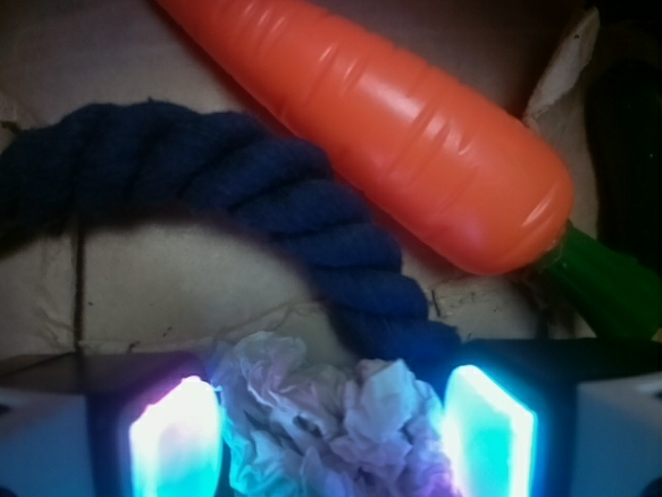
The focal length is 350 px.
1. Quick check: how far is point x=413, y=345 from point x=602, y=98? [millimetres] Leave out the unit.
83
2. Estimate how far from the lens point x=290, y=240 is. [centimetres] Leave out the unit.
6.4
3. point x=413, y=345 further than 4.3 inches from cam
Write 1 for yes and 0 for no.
0
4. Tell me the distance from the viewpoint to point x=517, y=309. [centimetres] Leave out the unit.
8.7
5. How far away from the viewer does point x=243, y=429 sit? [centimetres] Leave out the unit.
6.6
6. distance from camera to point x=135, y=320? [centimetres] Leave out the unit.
6.4
